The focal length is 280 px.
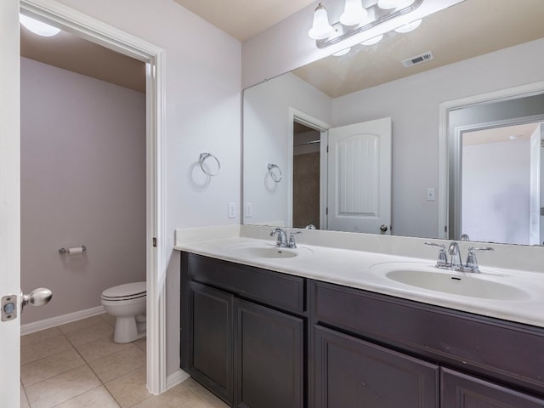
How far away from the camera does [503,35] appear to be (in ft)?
3.93

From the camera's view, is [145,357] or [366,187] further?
[145,357]

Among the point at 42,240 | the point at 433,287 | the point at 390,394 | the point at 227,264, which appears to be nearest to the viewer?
the point at 390,394

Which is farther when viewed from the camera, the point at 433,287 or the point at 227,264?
the point at 227,264

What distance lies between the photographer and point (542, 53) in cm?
112

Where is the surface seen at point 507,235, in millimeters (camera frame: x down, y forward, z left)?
(135, 1181, -999)

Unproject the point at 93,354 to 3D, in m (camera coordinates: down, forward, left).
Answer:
(1.08, 2.02, 1.29)

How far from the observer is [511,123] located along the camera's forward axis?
1203 mm

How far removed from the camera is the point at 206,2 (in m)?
1.69

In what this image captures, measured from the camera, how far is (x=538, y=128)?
1.14m

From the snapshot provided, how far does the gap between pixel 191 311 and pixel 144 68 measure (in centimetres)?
210

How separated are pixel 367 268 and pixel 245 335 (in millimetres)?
666

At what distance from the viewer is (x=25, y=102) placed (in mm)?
2307

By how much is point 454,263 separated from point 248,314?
3.07ft

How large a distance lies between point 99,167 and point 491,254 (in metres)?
3.12

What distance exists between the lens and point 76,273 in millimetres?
2617

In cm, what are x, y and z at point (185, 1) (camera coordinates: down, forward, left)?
(-122, 167, 52)

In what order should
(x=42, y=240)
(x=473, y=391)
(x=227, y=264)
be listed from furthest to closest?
(x=42, y=240)
(x=227, y=264)
(x=473, y=391)

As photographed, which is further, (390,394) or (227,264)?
(227,264)

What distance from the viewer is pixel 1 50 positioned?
22.2 inches

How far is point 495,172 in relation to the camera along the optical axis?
1231 millimetres

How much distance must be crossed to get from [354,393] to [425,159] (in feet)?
3.64

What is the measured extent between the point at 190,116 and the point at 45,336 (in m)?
2.18
